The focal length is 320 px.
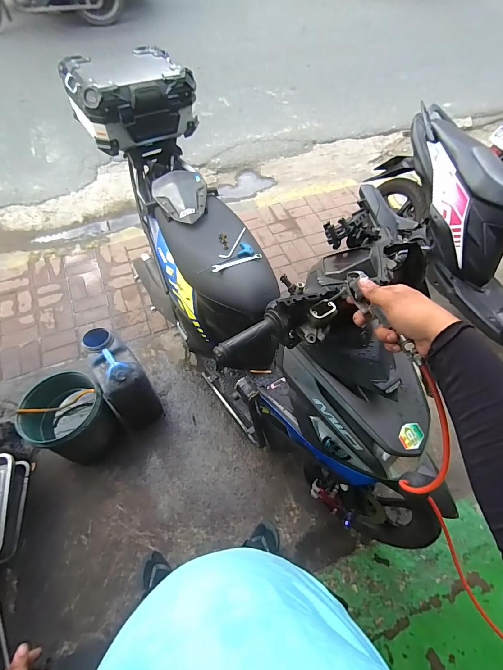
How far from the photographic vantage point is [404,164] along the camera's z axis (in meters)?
1.84

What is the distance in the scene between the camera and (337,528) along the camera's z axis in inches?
49.22

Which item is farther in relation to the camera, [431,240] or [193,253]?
[431,240]

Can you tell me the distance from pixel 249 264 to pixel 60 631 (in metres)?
1.42

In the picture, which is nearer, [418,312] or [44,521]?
[418,312]

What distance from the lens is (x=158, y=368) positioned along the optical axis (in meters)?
1.73

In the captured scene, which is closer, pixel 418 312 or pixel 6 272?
pixel 418 312

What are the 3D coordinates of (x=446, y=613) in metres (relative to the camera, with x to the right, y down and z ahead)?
(0.664, 0.950, 1.075)

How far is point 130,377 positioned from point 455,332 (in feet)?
3.83

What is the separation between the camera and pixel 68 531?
4.116 ft

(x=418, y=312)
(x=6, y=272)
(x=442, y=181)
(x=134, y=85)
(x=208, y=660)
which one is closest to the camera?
(x=208, y=660)

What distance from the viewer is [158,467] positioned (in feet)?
4.59

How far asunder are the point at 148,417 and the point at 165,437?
12.8 centimetres

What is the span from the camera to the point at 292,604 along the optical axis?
0.28 meters

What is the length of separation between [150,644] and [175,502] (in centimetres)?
117.1

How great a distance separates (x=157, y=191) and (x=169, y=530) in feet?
4.38

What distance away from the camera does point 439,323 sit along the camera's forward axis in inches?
14.50

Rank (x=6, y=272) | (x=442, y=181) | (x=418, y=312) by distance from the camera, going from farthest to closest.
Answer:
(x=6, y=272) → (x=442, y=181) → (x=418, y=312)

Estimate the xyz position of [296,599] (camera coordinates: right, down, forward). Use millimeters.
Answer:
(43, 250, 298)

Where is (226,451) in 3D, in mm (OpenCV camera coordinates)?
(-112, 533, 1443)

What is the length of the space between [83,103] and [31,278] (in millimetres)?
1343

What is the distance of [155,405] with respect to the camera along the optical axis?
1.48m

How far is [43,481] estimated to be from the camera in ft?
4.62
